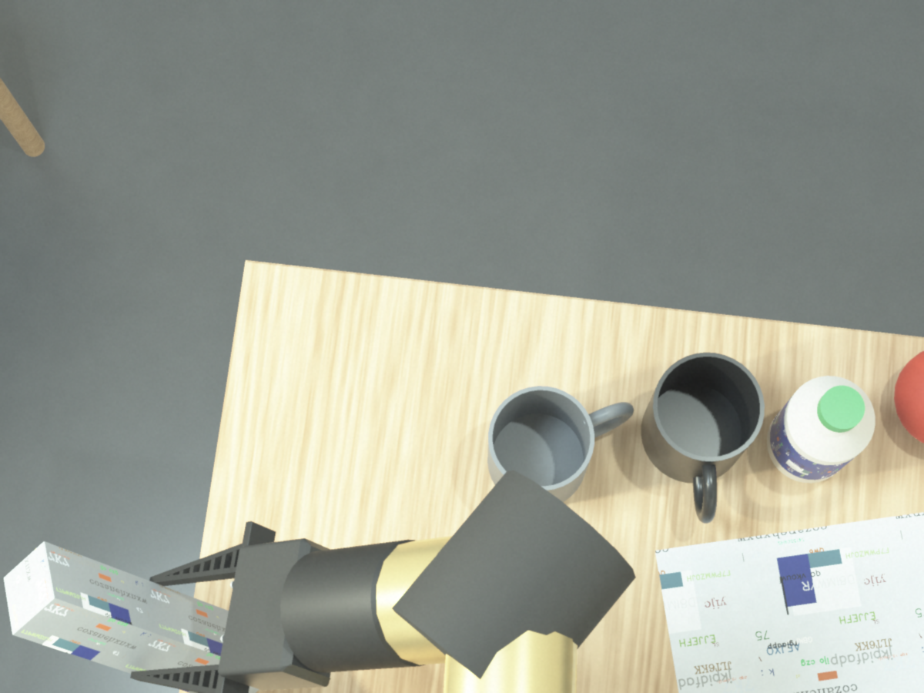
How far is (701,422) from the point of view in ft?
4.40

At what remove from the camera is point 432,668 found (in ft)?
4.28

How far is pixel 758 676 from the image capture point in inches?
51.20

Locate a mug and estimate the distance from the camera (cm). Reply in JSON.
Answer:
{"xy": [548, 437], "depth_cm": 133.9}

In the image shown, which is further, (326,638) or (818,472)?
(818,472)

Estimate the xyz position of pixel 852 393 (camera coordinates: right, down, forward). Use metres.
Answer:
(0.263, 0.032, 1.214)

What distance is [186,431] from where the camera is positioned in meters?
2.23

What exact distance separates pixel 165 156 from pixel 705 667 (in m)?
1.24

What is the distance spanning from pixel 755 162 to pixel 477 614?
1464 mm

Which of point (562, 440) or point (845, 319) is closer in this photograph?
point (562, 440)

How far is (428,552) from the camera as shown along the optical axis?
99.2 centimetres

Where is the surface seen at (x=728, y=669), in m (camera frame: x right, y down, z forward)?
(0.193, 0.233, 1.302)

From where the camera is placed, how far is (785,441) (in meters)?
1.27

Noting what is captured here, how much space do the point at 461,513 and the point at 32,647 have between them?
1011 mm

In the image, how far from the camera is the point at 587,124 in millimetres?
2315

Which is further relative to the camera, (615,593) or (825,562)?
(825,562)

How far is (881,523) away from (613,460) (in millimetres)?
201

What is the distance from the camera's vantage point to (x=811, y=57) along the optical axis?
2.33m

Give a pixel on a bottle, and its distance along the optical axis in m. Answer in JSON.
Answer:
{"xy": [821, 429], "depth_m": 1.228}
